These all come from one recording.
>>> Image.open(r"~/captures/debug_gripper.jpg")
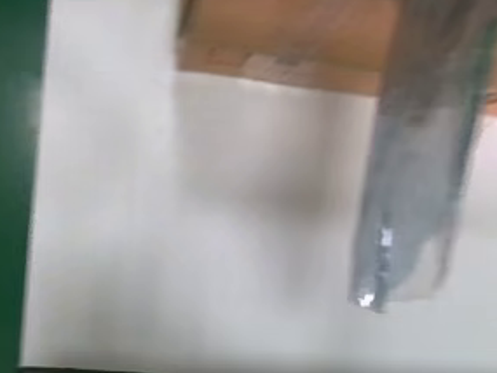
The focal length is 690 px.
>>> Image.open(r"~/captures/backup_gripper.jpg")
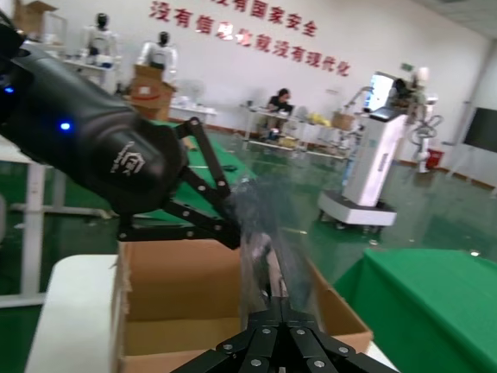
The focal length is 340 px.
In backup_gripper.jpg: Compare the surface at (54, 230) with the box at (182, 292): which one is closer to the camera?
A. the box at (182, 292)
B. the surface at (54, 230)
A. the box at (182, 292)
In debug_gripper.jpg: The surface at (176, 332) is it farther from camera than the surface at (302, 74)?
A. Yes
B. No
B. No
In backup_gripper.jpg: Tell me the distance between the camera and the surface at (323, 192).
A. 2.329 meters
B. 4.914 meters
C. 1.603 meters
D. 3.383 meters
D. 3.383 meters
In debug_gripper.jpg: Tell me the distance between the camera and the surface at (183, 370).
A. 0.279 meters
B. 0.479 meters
B. 0.479 meters
